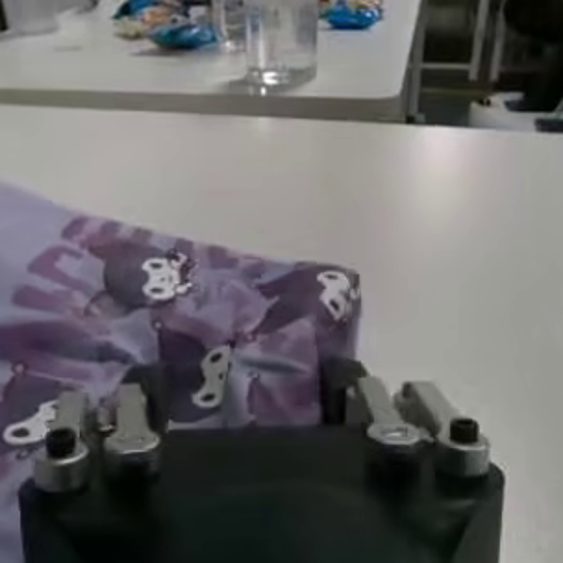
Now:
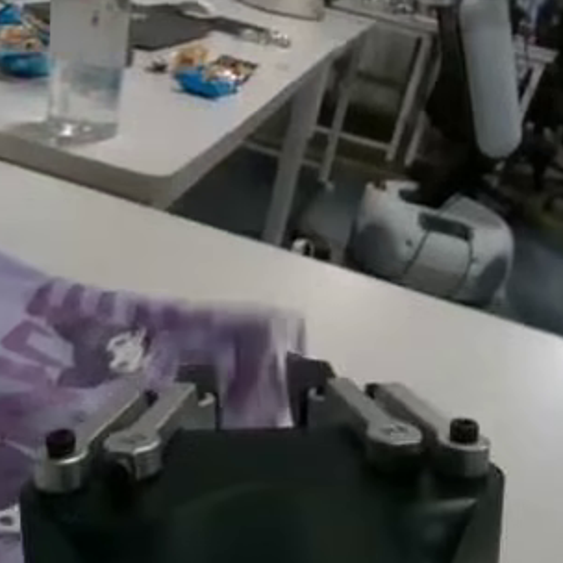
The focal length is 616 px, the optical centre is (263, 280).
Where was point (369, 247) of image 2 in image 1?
hidden
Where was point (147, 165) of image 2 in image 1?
[368, 92]
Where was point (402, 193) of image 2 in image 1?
[509, 104]
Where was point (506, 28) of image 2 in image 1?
out of view
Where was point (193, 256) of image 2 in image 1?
[486, 156]
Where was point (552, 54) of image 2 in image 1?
out of view
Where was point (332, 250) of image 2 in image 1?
hidden
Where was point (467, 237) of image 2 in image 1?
out of view
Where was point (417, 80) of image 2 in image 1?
out of view
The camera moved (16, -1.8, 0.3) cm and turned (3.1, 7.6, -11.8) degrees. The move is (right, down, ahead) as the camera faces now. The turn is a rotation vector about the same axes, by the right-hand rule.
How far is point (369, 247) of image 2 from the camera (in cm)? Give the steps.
Same point in image 1: hidden, so can't triangulate
Depth by eye ≈ 215.1 cm
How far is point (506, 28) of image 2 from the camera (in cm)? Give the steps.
Same point in image 1: out of view, so can't triangulate
Depth by eye ≈ 188.3 cm
